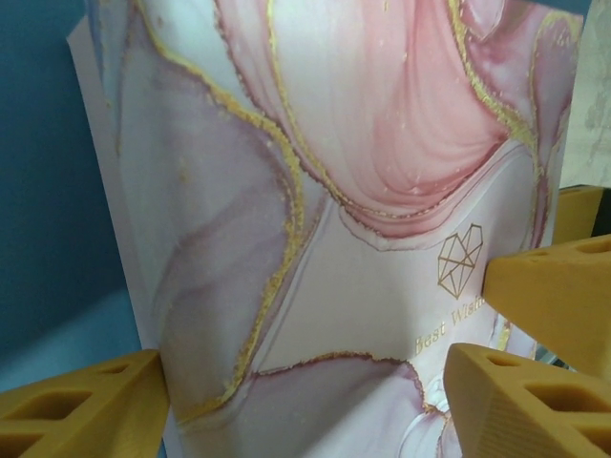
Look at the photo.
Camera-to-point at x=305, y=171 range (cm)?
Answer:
6.2 cm.
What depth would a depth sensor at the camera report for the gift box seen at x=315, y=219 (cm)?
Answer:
6.6 cm.
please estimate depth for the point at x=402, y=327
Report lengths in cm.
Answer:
9.0 cm.
